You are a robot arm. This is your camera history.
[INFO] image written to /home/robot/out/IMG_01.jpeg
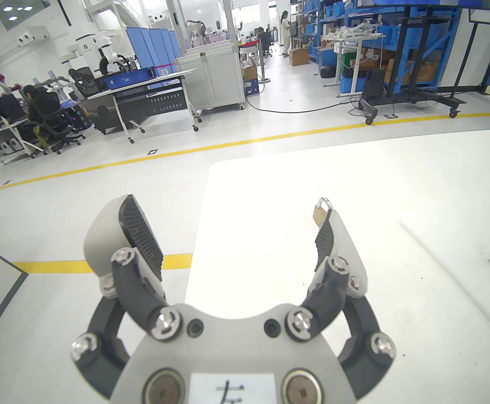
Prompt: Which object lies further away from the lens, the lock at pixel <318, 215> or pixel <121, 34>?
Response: pixel <121, 34>

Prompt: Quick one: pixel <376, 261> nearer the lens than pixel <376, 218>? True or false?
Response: true

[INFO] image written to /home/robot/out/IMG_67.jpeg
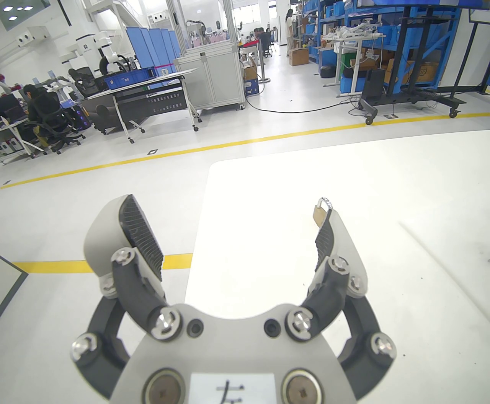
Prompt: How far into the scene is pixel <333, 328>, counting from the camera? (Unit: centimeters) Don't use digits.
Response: twenty-three centimetres

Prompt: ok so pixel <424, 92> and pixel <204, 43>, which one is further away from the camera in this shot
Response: pixel <204, 43>

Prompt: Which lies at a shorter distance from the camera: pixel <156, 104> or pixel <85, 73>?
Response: pixel <156, 104>

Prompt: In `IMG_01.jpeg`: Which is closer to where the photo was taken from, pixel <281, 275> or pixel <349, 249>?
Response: pixel <349, 249>

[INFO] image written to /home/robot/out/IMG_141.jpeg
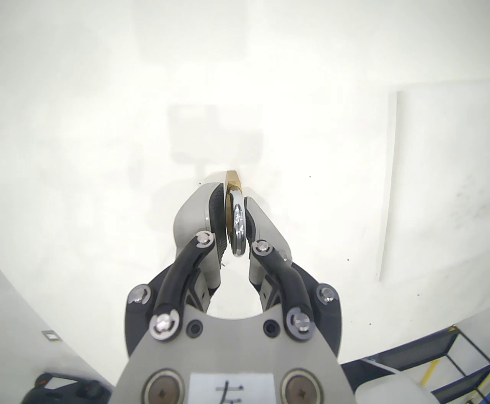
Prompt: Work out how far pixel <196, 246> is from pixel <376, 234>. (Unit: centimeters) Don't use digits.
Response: eighteen centimetres

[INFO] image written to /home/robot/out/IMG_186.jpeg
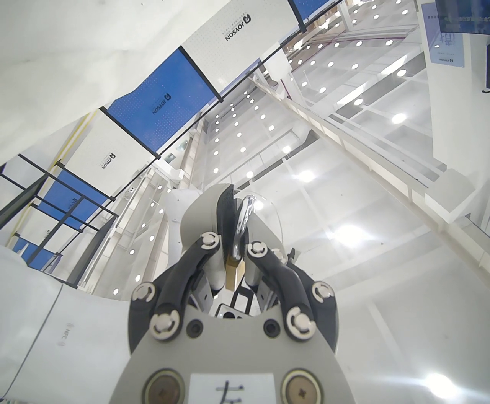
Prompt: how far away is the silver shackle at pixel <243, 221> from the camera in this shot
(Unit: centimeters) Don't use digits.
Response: twelve centimetres

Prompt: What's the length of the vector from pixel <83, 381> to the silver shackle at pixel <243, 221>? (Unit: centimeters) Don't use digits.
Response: forty-seven centimetres

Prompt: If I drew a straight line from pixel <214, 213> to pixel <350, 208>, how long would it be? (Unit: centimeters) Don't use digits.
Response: five hundred ninety-three centimetres

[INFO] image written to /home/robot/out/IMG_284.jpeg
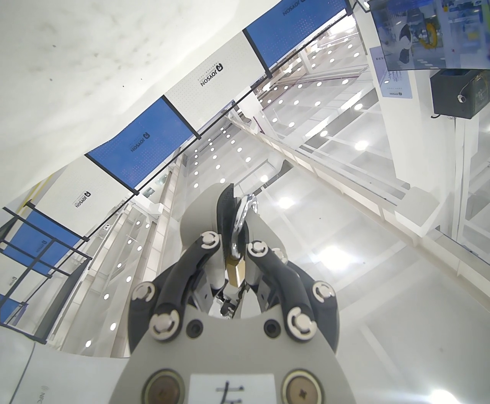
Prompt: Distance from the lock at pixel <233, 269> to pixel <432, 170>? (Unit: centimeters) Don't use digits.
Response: four hundred eighty-two centimetres

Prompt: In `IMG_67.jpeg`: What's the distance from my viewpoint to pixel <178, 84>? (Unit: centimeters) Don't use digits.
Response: two hundred fifty-two centimetres

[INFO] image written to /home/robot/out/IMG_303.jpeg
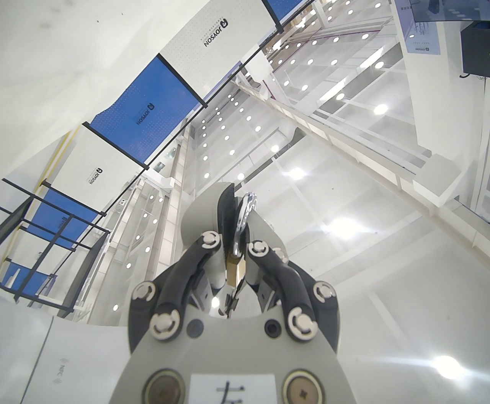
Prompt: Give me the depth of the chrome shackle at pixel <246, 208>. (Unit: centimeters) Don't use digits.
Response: twelve centimetres

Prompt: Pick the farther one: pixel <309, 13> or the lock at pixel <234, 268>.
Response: pixel <309, 13>

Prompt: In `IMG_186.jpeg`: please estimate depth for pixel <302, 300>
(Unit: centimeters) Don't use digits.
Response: seven centimetres

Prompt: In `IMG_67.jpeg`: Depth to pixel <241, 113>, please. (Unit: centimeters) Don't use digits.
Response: two hundred ninety centimetres

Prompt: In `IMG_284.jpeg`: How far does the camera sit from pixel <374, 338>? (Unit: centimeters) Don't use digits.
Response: three hundred eighty-six centimetres

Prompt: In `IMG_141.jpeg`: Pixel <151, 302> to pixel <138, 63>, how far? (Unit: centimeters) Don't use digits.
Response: fourteen centimetres

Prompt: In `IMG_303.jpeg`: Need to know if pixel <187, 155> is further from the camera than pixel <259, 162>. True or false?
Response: true

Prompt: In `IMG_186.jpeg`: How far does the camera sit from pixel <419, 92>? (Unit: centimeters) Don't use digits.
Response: four hundred twenty-one centimetres

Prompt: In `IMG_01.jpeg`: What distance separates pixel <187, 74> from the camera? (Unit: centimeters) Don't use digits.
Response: two hundred seventy-three centimetres

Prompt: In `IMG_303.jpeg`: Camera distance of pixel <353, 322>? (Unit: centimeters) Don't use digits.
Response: four hundred twenty-four centimetres

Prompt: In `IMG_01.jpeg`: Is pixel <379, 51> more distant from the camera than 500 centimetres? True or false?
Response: false

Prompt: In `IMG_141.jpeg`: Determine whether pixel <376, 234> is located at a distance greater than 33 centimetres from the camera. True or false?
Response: false

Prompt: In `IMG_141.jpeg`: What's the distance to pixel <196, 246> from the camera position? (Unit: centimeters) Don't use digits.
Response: nine centimetres

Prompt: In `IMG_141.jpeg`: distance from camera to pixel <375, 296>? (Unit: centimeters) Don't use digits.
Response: twenty-one centimetres

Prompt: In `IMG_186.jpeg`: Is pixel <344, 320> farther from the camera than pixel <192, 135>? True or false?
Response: false

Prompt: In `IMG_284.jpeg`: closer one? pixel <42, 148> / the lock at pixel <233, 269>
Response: the lock at pixel <233, 269>

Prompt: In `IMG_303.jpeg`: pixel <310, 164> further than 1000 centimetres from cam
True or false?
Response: false

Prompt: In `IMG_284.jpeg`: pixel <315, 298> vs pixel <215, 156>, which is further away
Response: pixel <215, 156>

